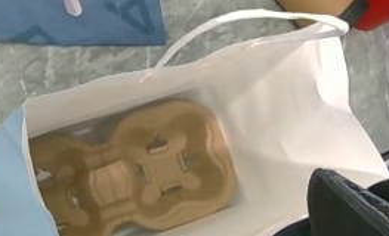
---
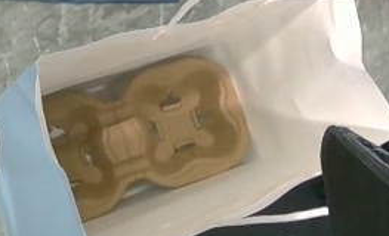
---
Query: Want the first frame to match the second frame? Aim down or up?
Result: down
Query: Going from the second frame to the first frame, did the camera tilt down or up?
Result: up
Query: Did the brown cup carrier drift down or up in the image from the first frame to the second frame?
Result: up
